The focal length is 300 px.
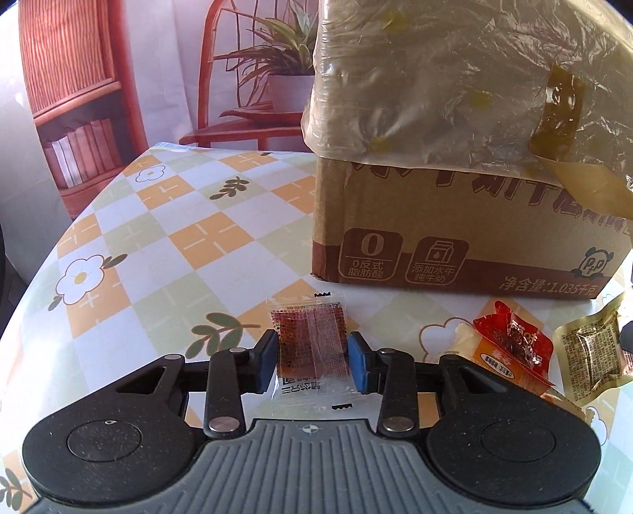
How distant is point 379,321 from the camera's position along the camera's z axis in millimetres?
184

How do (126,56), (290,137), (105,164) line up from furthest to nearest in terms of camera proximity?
(290,137), (105,164), (126,56)

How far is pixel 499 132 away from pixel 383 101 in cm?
5.9

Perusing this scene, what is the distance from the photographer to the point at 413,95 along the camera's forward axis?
0.107m

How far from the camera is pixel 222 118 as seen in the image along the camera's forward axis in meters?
0.498

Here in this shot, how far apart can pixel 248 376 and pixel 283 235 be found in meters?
0.156

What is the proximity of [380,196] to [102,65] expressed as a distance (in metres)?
0.498

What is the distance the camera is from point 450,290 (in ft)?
0.643

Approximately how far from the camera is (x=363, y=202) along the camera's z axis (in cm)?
15.2

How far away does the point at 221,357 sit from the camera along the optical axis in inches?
3.69

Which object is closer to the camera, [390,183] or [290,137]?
[390,183]

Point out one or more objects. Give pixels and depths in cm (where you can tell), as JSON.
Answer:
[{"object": "potted plant", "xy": [277, 78], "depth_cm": 48.1}, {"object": "cardboard box", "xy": [455, 237], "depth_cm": 16.1}, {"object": "gold packet", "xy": [589, 356]}, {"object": "red snack packet", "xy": [510, 345]}]

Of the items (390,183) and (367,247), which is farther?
(367,247)

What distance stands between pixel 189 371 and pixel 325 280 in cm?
12.4

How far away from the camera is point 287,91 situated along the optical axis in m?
0.506

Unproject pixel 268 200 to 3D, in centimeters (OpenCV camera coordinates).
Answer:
(-4.0, -6.4, 27.5)

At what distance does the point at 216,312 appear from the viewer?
0.606ft

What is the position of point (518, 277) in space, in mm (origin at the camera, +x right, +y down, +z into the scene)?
(153, 8, 179)
